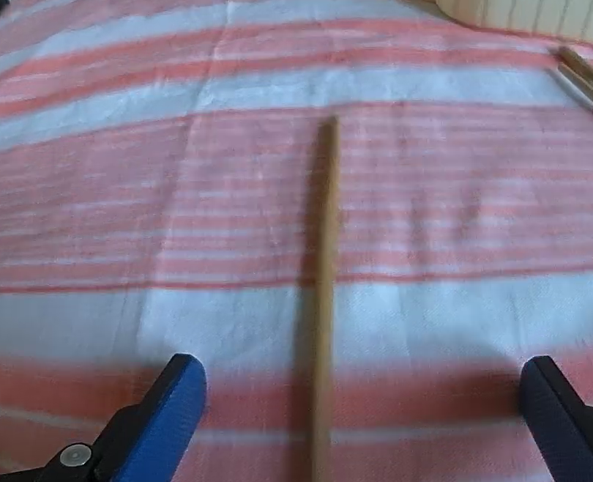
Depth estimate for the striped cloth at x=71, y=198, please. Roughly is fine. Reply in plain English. 0.17 metres.
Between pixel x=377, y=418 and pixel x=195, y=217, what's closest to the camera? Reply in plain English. Pixel x=377, y=418 is closest.
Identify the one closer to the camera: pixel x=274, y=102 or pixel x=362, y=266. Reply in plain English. That would be pixel x=362, y=266.
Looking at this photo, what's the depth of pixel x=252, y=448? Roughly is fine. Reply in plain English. It's roughly 0.11 metres from the lens.
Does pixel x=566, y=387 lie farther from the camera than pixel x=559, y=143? No
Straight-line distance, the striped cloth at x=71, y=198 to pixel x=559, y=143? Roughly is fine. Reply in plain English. My estimate is 0.20 metres.
